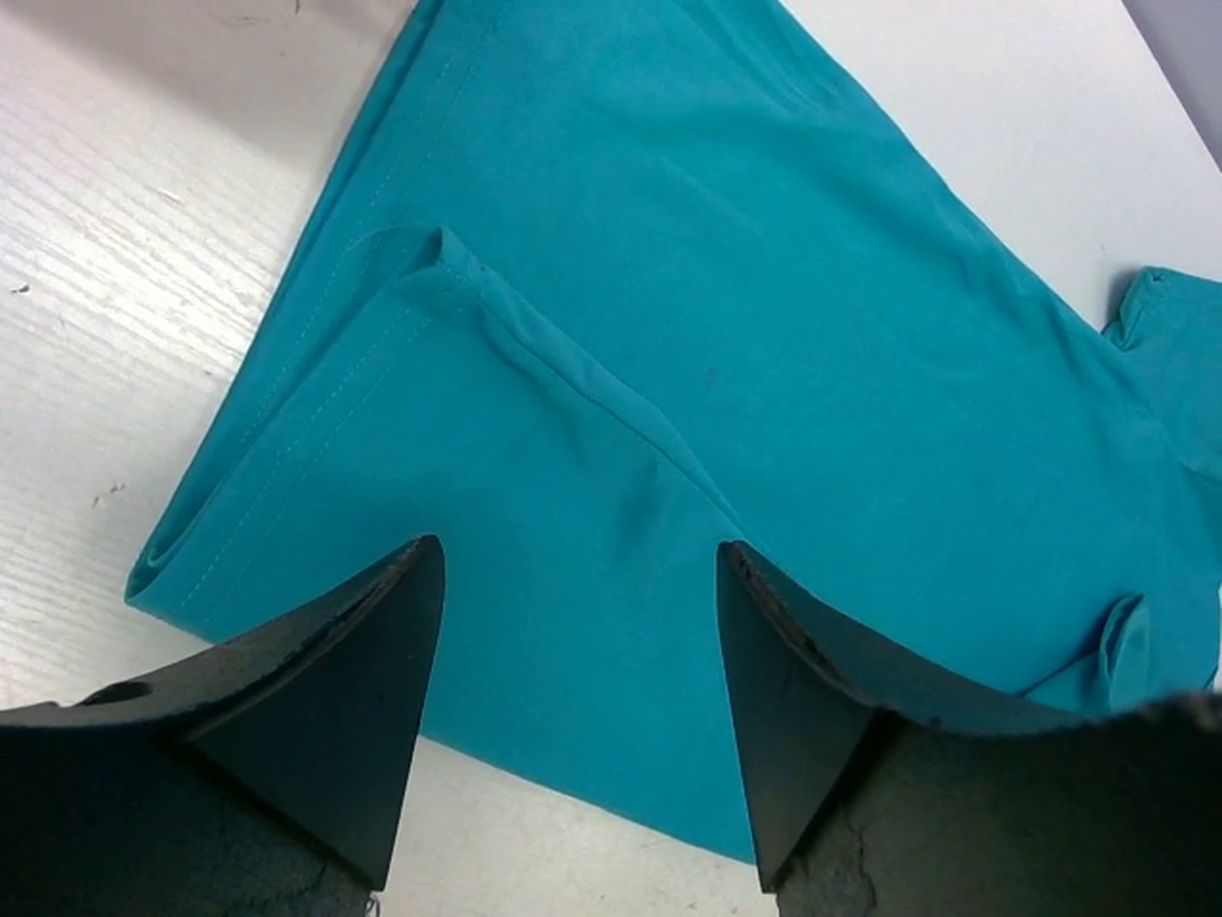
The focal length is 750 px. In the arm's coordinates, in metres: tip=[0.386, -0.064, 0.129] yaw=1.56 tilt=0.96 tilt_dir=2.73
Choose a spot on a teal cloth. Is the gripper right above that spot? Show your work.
Teal cloth: at (701, 314)
Spot straight below the gripper: (432, 507)
Error right in the picture ≈ 0.103 m
Error up in the picture ≈ 0.072 m
Picture right, in the arm's axes = (cos(yaw), sin(yaw)) = (cos(1.56), sin(1.56)) = (0.011, 1.000)
Picture up, in the arm's axes = (-sin(yaw), cos(yaw)) = (-1.000, 0.011)
Move = error right × picture right + error up × picture up = 0.103 × (0.011, 1.000) + 0.072 × (-1.000, 0.011) = (-0.071, 0.104) m
Goal = tip + move = (0.386, -0.064) + (-0.071, 0.104) = (0.315, 0.040) m
Distance to move = √((-0.071)² + 0.104²) = 0.126 m
Lined up (within 0.02 m)? 0.126 ≥ 0.02, so no
